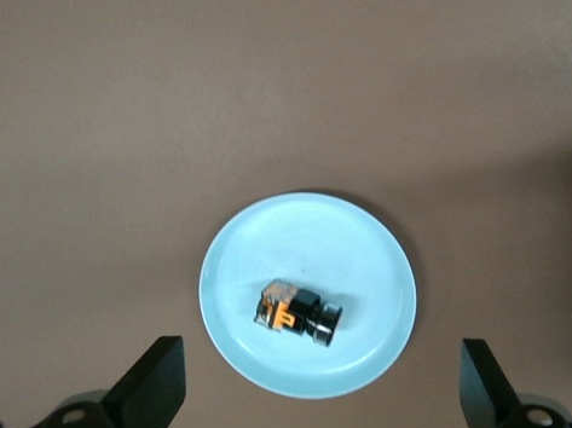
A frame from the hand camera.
The blue plate seen at 312,239 measures 18.6 cm across.
The blue plate seen at 312,239 is at a depth of 39.9 cm.
